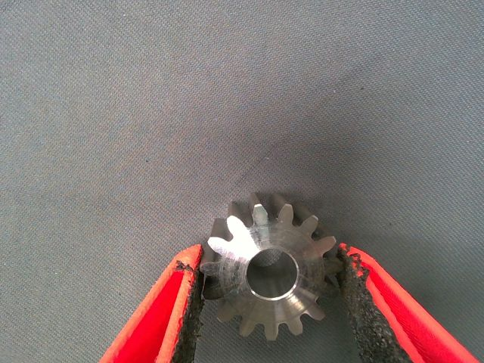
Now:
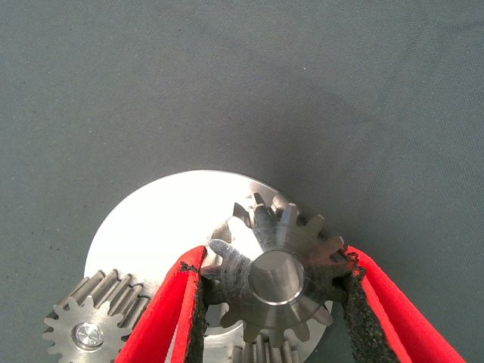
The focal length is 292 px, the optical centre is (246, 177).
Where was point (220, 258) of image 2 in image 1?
moved
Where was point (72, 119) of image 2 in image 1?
out of view
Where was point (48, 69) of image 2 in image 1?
out of view
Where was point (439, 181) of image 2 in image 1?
[80, 230]
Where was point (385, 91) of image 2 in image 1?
out of view
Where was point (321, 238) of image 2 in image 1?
on the gripper
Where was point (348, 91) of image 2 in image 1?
out of view
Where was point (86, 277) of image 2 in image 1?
out of view
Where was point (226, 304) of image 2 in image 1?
on the gripper
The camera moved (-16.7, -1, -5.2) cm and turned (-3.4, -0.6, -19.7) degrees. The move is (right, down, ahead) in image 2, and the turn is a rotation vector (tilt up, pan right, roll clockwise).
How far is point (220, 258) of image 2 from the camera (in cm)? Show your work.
Same point in image 1: it moved, so can't triangulate
Depth by eye ≈ 8.1 cm
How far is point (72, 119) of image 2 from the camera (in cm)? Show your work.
Same point in image 1: out of view, so can't triangulate
Depth by eye ≈ 14.7 cm
